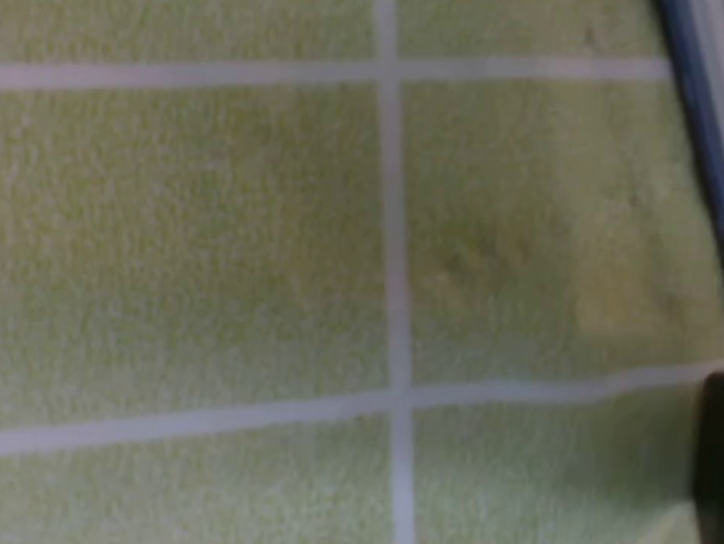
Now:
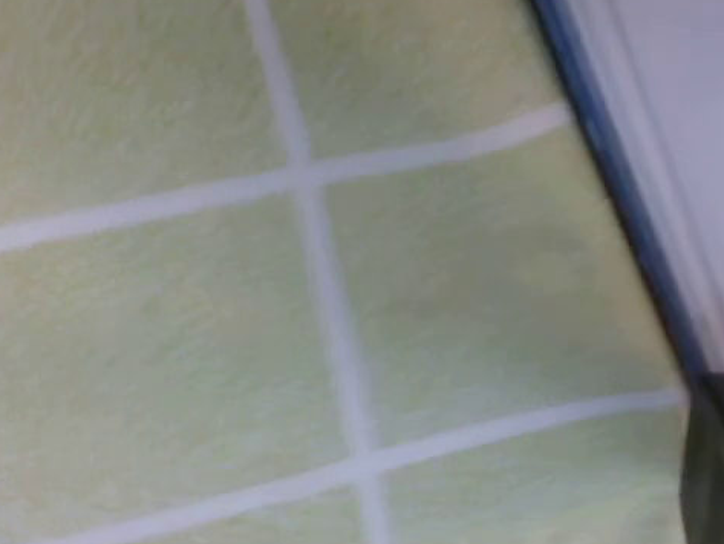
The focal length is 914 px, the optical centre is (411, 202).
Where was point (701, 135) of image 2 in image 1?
out of view
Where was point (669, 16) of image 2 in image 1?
out of view
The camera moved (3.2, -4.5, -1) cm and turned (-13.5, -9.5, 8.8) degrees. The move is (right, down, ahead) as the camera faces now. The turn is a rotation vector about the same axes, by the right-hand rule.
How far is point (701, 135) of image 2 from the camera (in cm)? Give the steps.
Same point in image 1: out of view, so can't triangulate
Depth by eye ≈ 12.5 cm
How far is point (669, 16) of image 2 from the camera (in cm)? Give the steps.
Same point in image 1: out of view, so can't triangulate
Depth by eye ≈ 12.1 cm
